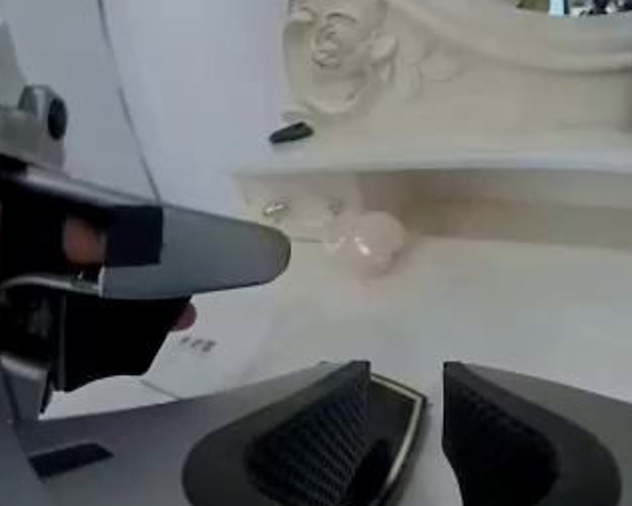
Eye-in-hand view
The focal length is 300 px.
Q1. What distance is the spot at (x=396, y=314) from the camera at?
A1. around 20.1 cm

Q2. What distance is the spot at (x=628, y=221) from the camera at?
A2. around 17.8 cm

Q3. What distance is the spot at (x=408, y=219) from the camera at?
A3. around 29.8 cm

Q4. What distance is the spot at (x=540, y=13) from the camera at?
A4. around 15.5 cm

